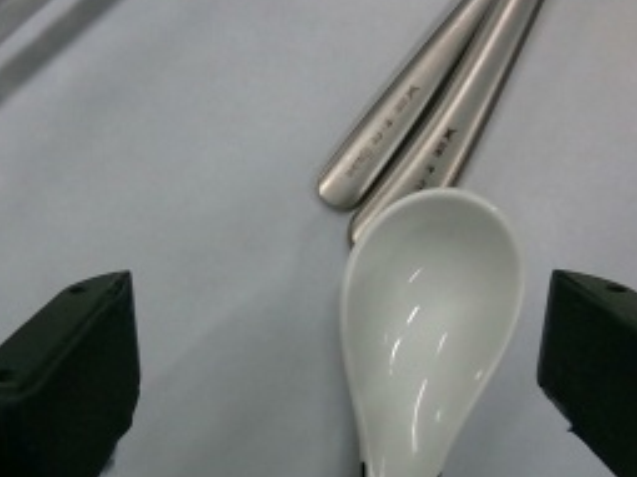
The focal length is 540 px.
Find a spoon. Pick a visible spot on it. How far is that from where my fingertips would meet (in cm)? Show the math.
Where the fingertips would meet: at (343, 298), depth ≈ 11.4 cm
Spoon: at (430, 290), depth ≈ 13.1 cm
Ahead = object depth − fingertip depth = 13.1 − 11.4 = 1.7 cm
Right of the fingertips ≈ 2.3 cm
Down from the fingertips ≈ -0.1 cm
Straight-line distance = √(ahead² + right² + down²) = √(1.7² + 2.3² + (-0.1)²) = 2.9 cm
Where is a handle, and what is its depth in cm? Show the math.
Location: (430, 161)
Edge pixels: (443, 95), (485, 122)
Span in pixels = √((485 − 443)² + (122 − 95)²) = 50 px
Physical span ≈ 1.3 cm
Distance from the camera = focal length × physical span / span in pixels = 540 × 1.3 / 50 = 14.0 cm
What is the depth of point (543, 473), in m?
0.138
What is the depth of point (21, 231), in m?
0.142
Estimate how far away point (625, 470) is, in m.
0.080
